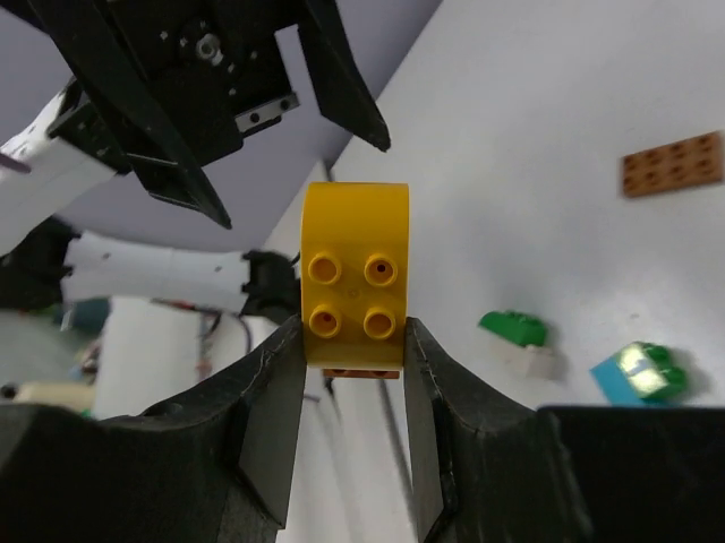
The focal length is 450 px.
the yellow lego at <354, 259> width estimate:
0.031 m.
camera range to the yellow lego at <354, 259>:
0.131 m.
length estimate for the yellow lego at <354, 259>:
0.058 m.
